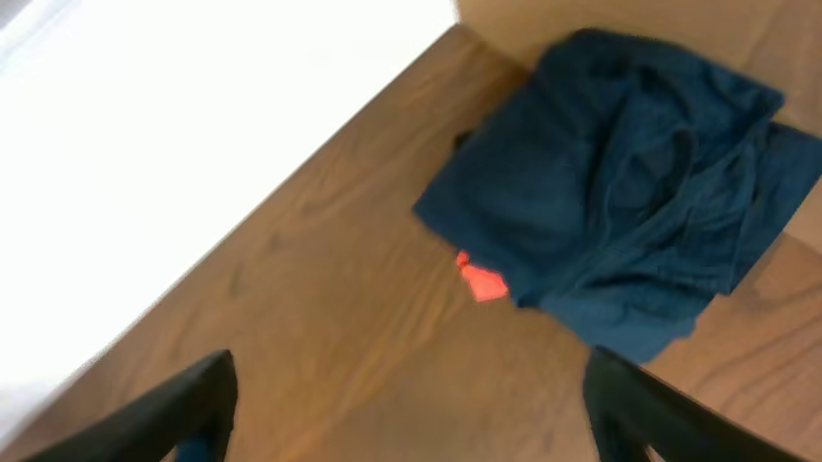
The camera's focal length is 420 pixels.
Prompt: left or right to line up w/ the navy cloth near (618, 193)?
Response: Right

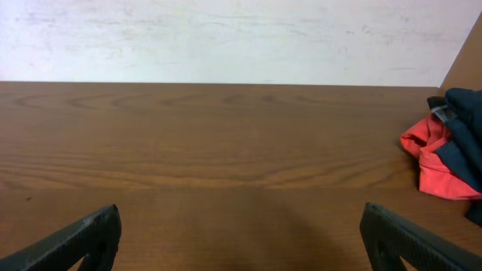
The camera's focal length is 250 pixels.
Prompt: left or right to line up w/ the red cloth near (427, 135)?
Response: Right

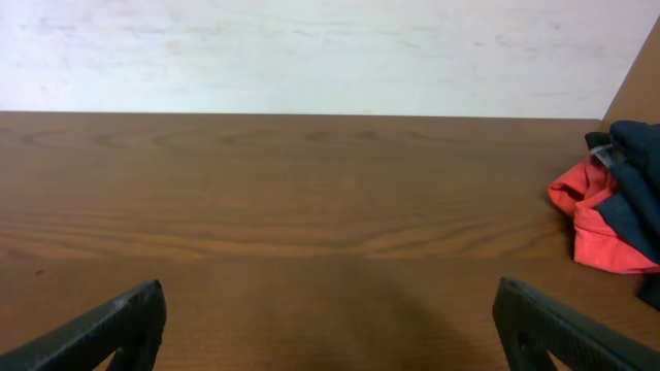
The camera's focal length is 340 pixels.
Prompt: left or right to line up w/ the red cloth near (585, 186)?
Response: Right

